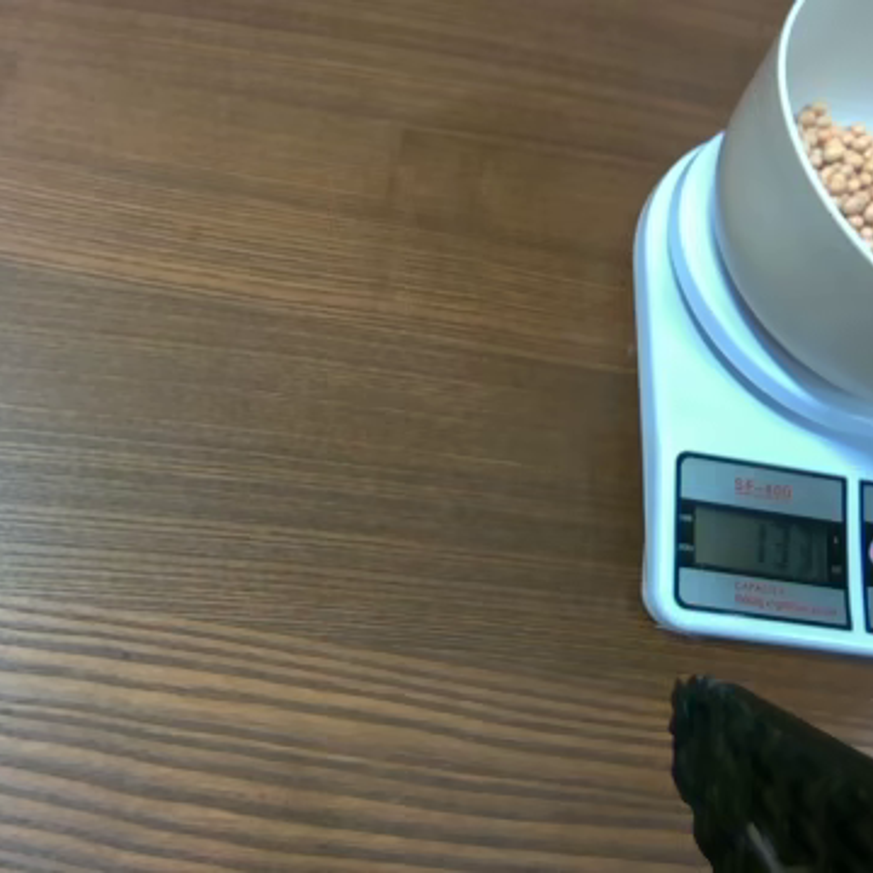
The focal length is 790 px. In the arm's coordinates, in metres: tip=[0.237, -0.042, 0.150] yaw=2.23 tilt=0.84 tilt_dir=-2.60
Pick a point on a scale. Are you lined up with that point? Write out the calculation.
Scale: pixel (842, 517)
Spot straight below the gripper: (253, 737)
Gap right in the picture ≈ 0.208 m
Gap up in the picture ≈ 0.076 m
Picture right, in the arm's axes = (cos(yaw), sin(yaw)) = (cos(2.23), sin(2.23)) = (-0.612, 0.790)
Picture up, in the arm's axes = (-sin(yaw), cos(yaw)) = (-0.790, -0.612)
Move = gap right · picture right + gap up · picture up = 0.208 · (-0.612, 0.790) + 0.076 · (-0.790, -0.612) = (-0.187, 0.118) m
Goal = tip + move = (0.237, -0.042) + (-0.187, 0.118) = (0.050, 0.076) m
Distance to move = √((-0.187)² + 0.118²) = 0.221 m
Lined up (within 0.02 m)? 0.221 ≥ 0.02, so no
